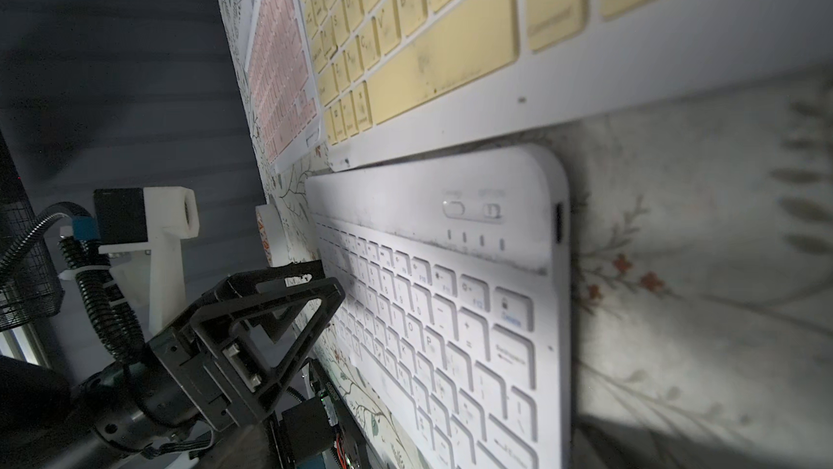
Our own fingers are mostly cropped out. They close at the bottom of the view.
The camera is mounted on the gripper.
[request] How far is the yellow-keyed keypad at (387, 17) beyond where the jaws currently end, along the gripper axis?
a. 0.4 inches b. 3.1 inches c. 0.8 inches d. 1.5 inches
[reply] b.
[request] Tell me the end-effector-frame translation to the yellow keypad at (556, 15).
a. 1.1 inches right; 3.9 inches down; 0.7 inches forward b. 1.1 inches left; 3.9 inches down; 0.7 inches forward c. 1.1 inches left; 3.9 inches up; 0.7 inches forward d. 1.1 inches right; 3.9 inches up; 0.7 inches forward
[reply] d.
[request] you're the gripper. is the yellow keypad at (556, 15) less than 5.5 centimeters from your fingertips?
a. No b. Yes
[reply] a.
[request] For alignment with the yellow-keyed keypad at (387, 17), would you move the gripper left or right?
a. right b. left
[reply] b.
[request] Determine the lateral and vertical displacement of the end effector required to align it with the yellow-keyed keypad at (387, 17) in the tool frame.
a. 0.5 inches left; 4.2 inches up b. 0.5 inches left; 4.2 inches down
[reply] a.
